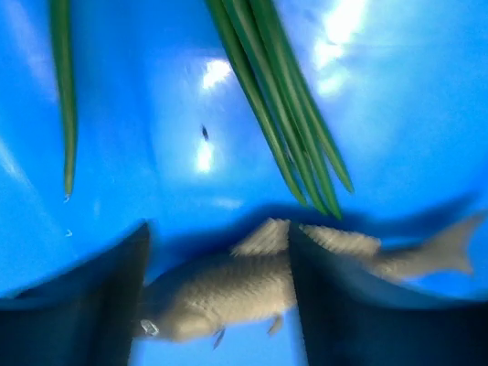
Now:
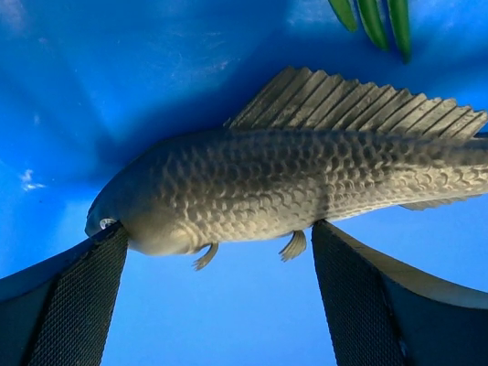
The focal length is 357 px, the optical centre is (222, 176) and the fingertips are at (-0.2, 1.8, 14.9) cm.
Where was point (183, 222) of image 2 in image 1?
[206, 316]
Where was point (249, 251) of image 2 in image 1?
[248, 332]
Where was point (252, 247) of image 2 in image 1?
[250, 329]
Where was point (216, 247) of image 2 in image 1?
[224, 331]
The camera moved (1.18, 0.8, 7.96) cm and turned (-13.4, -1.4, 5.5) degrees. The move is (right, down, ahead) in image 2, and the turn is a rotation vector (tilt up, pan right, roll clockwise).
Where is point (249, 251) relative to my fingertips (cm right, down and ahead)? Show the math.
Same point in image 1: (248, 332)
Lens distortion: too large to triangulate
Depth ~ 15.0 cm
Right of the camera = (x - centre x) * depth / focal length = (249 - 222) * 15.0 / 357 = 1.1 cm
Down from the camera = (y - centre y) * depth / focal length = (251 - 176) * 15.0 / 357 = 3.2 cm
Offset = (right, down, depth) - fingertips = (1.1, 3.2, 15.0) - (-0.2, 1.8, 14.9) = (1.3, 1.4, 0.1) cm
Would closing now pinch that exact spot? yes
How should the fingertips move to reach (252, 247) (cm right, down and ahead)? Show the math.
Same point in image 1: (250, 329)
Lens distortion: too large to triangulate
Depth ~ 15.1 cm
Right of the camera = (x - centre x) * depth / focal length = (252 - 222) * 15.1 / 357 = 1.3 cm
Down from the camera = (y - centre y) * depth / focal length = (247 - 176) * 15.1 / 357 = 3.0 cm
Offset = (right, down, depth) - fingertips = (1.3, 3.0, 15.1) - (-0.2, 1.8, 14.9) = (1.5, 1.2, 0.2) cm
Would closing now pinch that exact spot? yes
